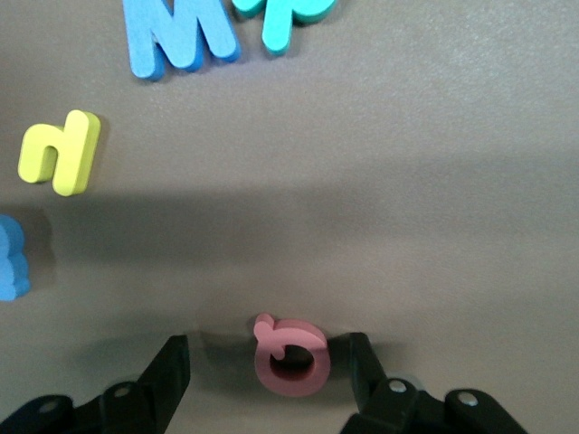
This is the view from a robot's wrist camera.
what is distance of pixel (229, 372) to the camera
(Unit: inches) 6.1 inches.
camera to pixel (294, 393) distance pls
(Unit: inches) Its depth is about 5.7 inches.
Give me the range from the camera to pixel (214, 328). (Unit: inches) It's about 5.9 inches away.
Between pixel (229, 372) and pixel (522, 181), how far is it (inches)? My estimate is 5.6 inches.
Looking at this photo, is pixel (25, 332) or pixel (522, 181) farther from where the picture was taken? Pixel (25, 332) is further away.
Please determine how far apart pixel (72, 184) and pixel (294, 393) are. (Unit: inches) Straight line: 4.8 inches.
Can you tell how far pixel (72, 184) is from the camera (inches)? It's about 5.3 inches away.
